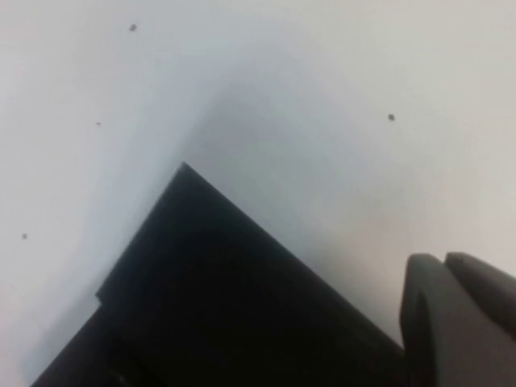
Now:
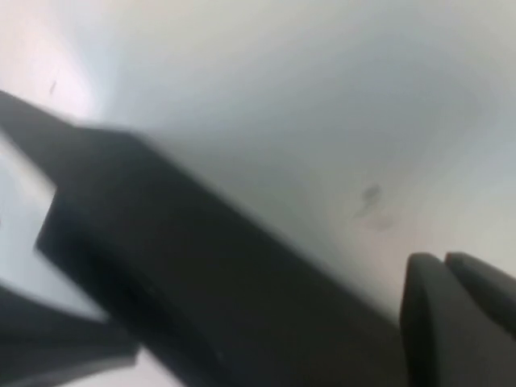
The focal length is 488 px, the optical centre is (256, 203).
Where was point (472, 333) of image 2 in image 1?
on the gripper
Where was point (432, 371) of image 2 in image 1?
on the gripper
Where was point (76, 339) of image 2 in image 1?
out of view
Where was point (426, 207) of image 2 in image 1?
out of view
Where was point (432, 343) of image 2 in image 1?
on the gripper
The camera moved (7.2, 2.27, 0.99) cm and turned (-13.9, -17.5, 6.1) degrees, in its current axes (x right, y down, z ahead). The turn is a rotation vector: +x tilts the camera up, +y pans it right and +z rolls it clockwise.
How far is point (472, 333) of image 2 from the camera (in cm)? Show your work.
In image 1: it moves with the camera, so can't triangulate
Depth by eye ≈ 8.4 cm
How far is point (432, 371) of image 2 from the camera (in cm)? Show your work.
In image 1: it moves with the camera, so can't triangulate
Depth by eye ≈ 7.7 cm
